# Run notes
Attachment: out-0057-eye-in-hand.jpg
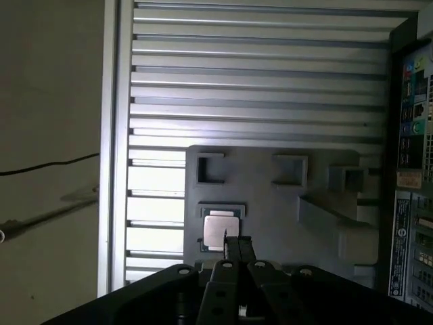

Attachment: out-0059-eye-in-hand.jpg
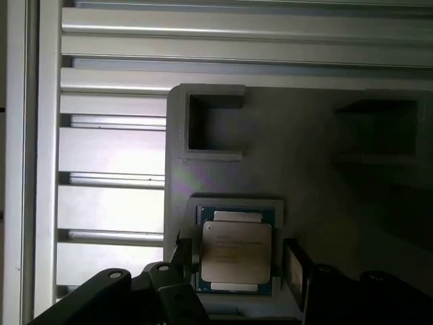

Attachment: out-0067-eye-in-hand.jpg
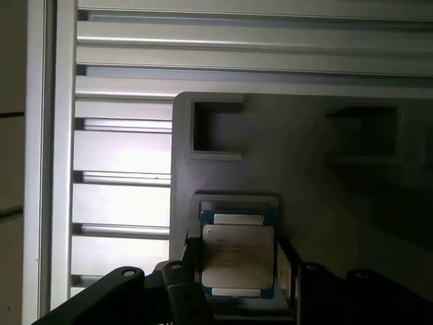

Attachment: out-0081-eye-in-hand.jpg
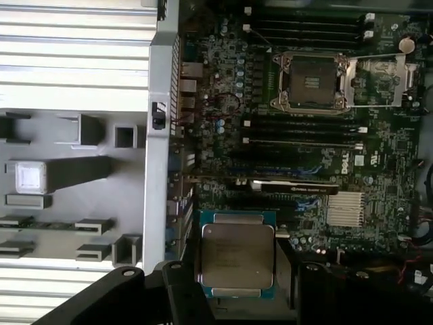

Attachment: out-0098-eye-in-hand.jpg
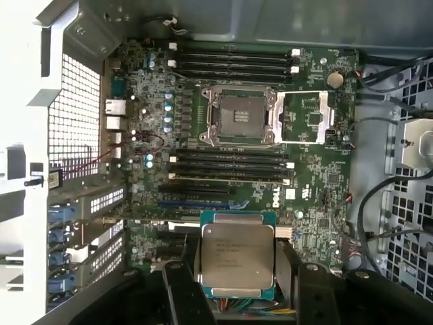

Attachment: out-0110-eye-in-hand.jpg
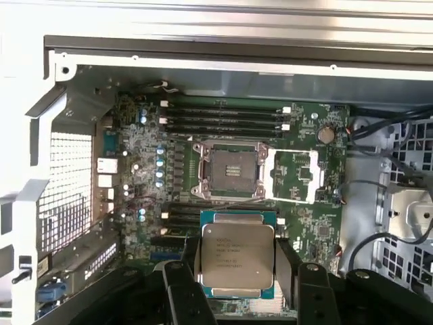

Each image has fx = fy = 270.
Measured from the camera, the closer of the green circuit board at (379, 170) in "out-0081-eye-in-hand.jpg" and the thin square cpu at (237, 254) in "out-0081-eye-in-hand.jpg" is the thin square cpu.
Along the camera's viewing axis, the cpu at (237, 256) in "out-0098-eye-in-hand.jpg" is 15.8 cm out.
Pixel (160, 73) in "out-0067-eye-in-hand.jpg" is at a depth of 19.7 cm.
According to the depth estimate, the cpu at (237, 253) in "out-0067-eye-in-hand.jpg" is 15.6 cm from the camera.
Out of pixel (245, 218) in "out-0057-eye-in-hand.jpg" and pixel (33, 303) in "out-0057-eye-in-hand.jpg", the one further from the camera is pixel (33, 303) in "out-0057-eye-in-hand.jpg".
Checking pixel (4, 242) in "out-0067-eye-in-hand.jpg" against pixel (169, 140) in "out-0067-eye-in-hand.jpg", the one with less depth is pixel (169, 140) in "out-0067-eye-in-hand.jpg".
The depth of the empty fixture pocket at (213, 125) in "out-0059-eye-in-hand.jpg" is 17.3 cm.
